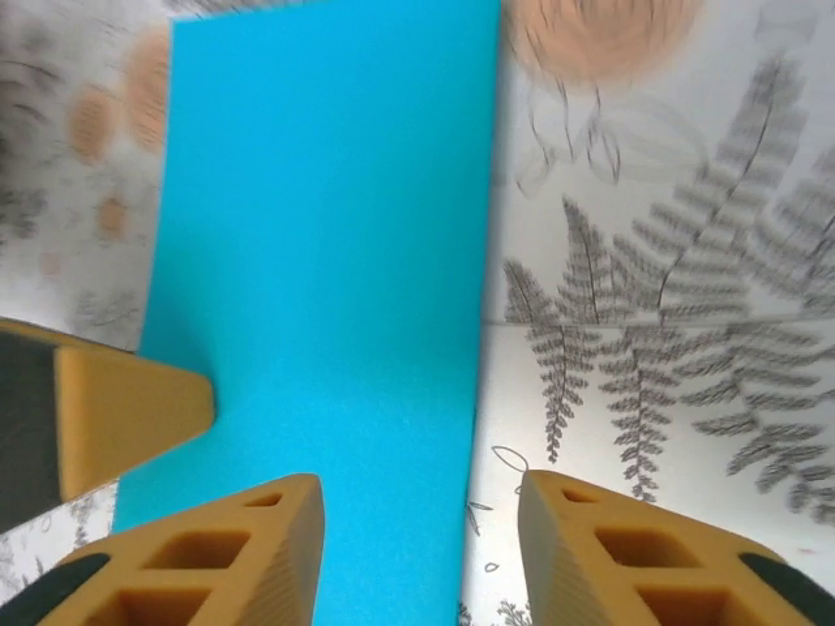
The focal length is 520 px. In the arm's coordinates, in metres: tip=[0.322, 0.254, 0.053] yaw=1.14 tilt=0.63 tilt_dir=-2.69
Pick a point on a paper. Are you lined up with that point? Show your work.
Paper: at (322, 235)
Spot straight below the gripper: (502, 436)
Gap right in the picture ~ -0.050 m
Gap up in the picture ~ 0.052 m
Picture right, in the arm's axes = (cos(yaw), sin(yaw)) = (cos(1.14), sin(1.14)) = (0.418, 0.909)
Picture up, in the arm's axes = (-sin(yaw), cos(yaw)) = (-0.909, 0.418)
Move = gap right * picture right + gap up * picture up = -0.050 * (0.418, 0.909) + 0.052 * (-0.909, 0.418) = (-0.068, -0.024) m
New position = tip + move = (0.322, 0.254) + (-0.068, -0.024) = (0.254, 0.230) m
Length of the move = sqrt((-0.068)**2 + (-0.024)**2) = 0.072 m
Lined up (within 0.02 m)? 0.072 >= 0.02, so no
